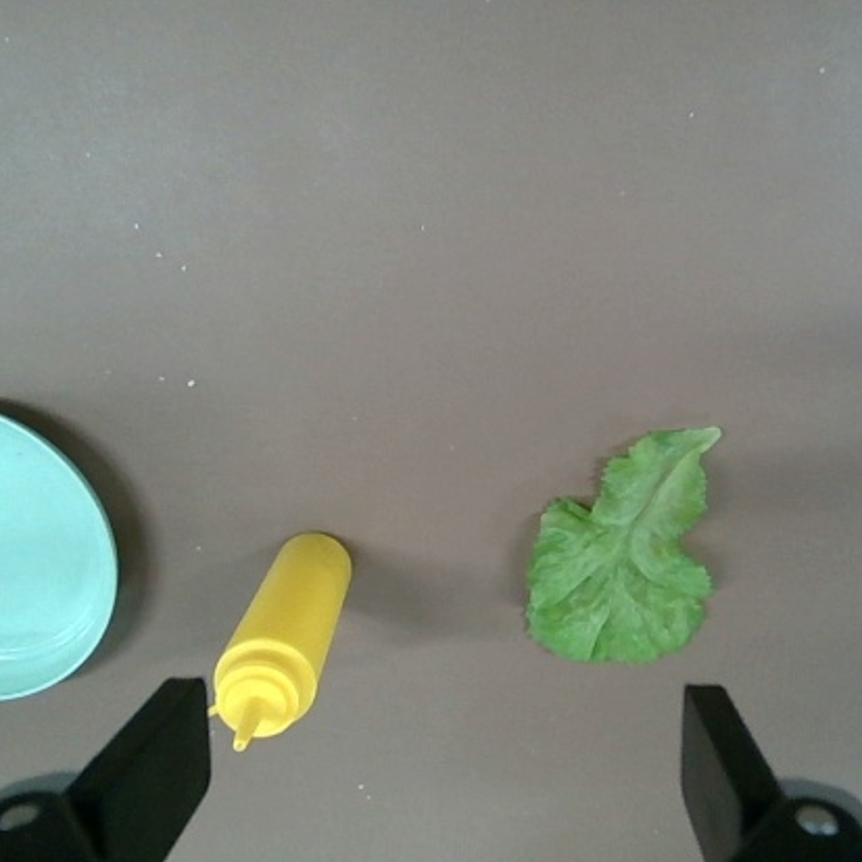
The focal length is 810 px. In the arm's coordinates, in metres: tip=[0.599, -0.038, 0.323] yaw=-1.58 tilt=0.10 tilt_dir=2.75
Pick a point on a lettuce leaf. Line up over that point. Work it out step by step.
Lettuce leaf: at (618, 593)
Spot straight below the gripper: (502, 394)
Error right in the picture: about 0.071 m
Error up in the picture: about -0.124 m
Picture right, in the arm's axes = (cos(yaw), sin(yaw)) = (cos(-1.58), sin(-1.58)) = (-0.009, -1.000)
Picture up, in the arm's axes = (-sin(yaw), cos(yaw)) = (1.000, -0.009)
Move = error right * picture right + error up * picture up = 0.071 * (-0.009, -1.000) + (-0.124) * (1.000, -0.009) = (-0.125, -0.070) m
Goal = tip + move = (0.599, -0.038) + (-0.125, -0.070) = (0.474, -0.108) m
Length of the move = sqrt((-0.125)^2 + (-0.070)^2) = 0.143 m
Lined up before moving (within 0.02 m)? 0.143 >= 0.02, so no
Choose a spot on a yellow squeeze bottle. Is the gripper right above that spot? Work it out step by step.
Yellow squeeze bottle: at (266, 675)
Spot straight below the gripper: (502, 394)
Error right in the picture: about -0.102 m
Error up in the picture: about -0.098 m
Picture right, in the arm's axes = (cos(yaw), sin(yaw)) = (cos(-1.58), sin(-1.58)) = (-0.009, -1.000)
Picture up, in the arm's axes = (-sin(yaw), cos(yaw)) = (1.000, -0.009)
Move = error right * picture right + error up * picture up = -0.102 * (-0.009, -1.000) + (-0.098) * (1.000, -0.009) = (-0.097, 0.103) m
Goal = tip + move = (0.599, -0.038) + (-0.097, 0.103) = (0.502, 0.065) m
Length of the move = sqrt((-0.097)^2 + 0.103^2) = 0.141 m
Lined up (within 0.02 m)? 0.141 >= 0.02, so no
